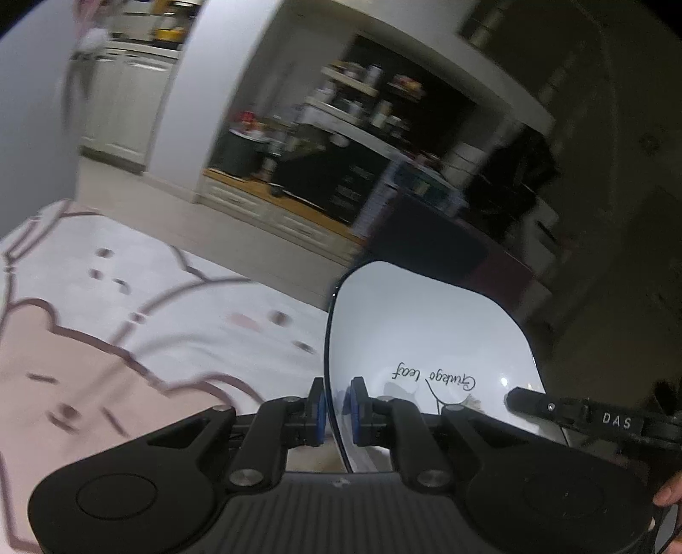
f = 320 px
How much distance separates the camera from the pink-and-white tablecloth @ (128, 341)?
Around 0.31 m
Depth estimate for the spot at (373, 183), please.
Around 1.82 m
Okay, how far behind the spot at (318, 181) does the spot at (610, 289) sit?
Around 0.29 m
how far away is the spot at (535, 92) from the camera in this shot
Around 1.28 m
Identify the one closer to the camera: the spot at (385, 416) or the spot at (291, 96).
The spot at (385, 416)
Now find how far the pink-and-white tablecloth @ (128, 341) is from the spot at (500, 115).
Around 2.09 m
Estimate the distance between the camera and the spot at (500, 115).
Around 1.48 m
